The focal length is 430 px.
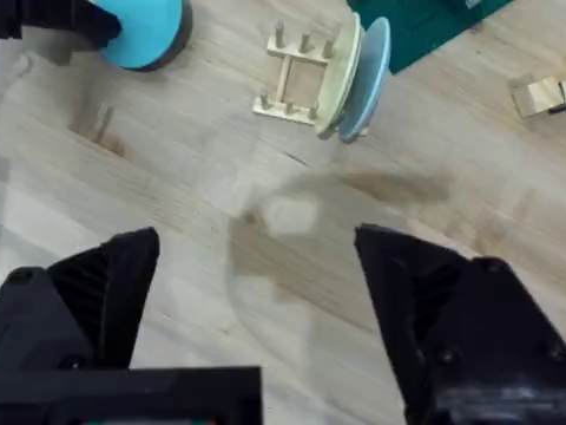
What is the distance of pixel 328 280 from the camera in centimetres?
48.5

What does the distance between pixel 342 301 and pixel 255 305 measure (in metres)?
0.10

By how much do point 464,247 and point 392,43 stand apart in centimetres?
23.6

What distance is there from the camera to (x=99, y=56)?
47.8 cm

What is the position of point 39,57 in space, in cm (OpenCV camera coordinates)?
(-28.2, -18.0, 47.8)

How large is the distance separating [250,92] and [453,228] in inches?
10.56

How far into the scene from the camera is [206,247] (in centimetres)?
48.4

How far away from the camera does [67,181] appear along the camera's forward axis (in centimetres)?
48.2

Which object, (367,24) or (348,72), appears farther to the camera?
(367,24)

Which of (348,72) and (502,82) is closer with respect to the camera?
(348,72)

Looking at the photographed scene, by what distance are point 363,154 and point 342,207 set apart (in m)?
0.06

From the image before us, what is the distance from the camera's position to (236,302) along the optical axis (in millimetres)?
486

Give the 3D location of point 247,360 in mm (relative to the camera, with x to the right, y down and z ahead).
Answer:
(-41, 167, 488)

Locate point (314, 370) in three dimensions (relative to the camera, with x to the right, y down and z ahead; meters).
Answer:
(0.034, 0.176, 0.488)

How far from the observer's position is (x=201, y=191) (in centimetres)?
48.2

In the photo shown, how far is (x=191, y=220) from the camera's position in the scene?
48.3cm

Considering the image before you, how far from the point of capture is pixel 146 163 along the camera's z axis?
0.48m

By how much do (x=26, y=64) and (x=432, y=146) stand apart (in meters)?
0.47

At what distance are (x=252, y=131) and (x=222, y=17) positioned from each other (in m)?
0.13

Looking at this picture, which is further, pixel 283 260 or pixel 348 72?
pixel 283 260

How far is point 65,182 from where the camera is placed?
482 mm
